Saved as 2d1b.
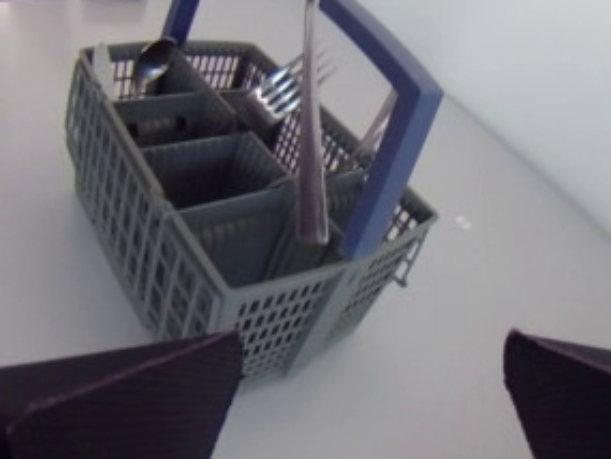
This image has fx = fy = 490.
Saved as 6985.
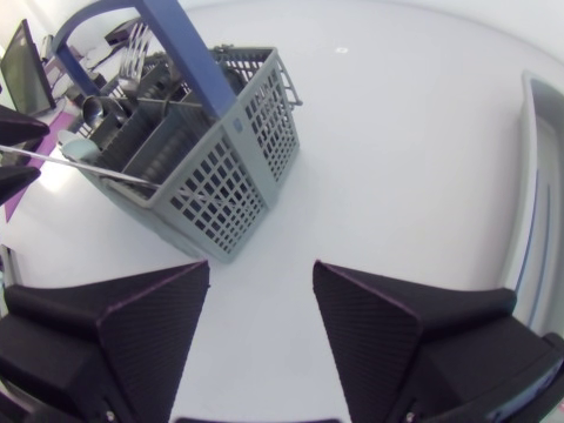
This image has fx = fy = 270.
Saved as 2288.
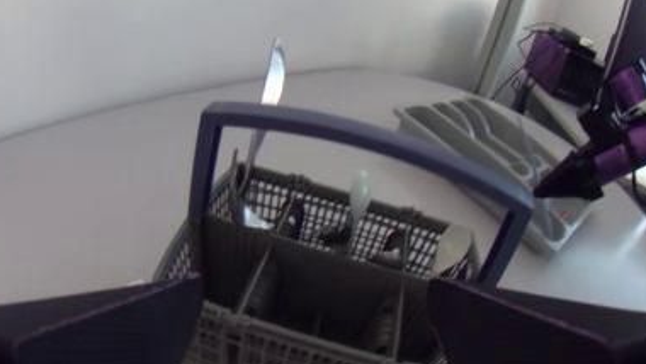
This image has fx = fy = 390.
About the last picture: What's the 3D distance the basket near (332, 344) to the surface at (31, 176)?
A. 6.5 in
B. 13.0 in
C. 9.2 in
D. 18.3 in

D.

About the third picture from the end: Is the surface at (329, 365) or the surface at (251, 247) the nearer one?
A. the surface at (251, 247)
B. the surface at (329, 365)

A.

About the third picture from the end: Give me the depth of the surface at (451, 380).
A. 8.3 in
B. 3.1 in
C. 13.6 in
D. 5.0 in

C.

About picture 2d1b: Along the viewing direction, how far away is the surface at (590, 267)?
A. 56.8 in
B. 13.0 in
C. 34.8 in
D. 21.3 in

D.

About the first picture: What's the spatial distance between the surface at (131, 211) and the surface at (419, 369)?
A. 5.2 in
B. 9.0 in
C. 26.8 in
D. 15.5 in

B.

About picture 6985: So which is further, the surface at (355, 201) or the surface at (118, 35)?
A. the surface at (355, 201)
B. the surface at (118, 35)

B.

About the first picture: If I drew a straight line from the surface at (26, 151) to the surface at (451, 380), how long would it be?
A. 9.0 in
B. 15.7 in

B.

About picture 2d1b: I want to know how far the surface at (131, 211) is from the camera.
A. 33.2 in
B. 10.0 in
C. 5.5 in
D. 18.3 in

B.

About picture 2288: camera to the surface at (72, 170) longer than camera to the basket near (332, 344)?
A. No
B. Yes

B.

